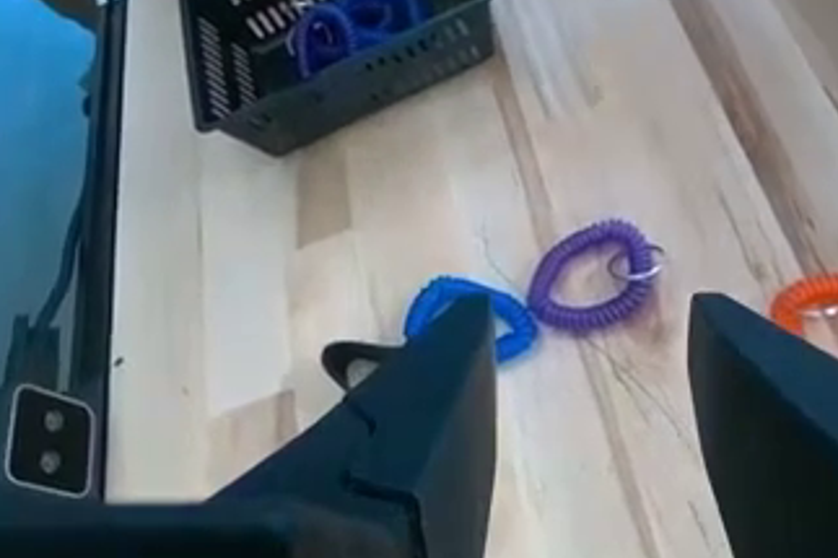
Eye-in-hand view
the orange coil located at column 836, row 286 separation from fingertips: 0.240 metres
